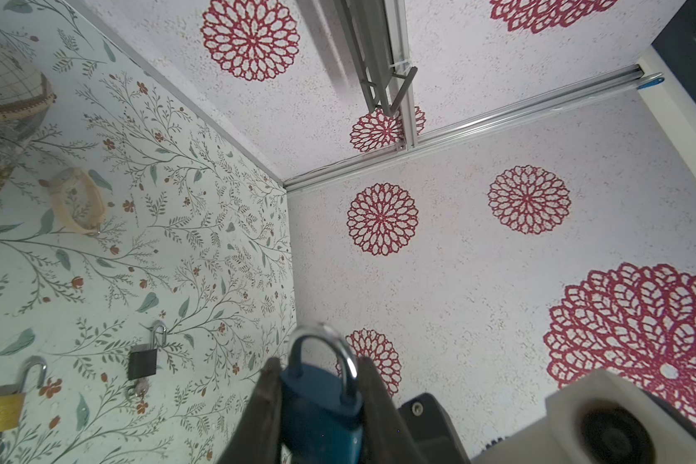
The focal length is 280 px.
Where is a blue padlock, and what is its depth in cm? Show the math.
Location: (322, 400)
Opposite edges: (282, 394), (359, 393)
Span in pixels = sqrt((359 - 282)**2 + (394 - 393)**2) = 77 px
Actual span ~ 2.1 cm
Depth = focal length * actual span / span in pixels = 280 * 2.1 / 77 = 7.6 cm
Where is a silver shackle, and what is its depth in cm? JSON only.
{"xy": [322, 331], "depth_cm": 9.3}
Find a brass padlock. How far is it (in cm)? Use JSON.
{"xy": [1, 409], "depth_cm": 22.8}
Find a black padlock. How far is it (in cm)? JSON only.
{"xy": [142, 367], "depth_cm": 34.3}
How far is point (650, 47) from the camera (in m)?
0.609
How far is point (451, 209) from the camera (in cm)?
74.9
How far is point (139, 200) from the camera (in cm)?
40.2
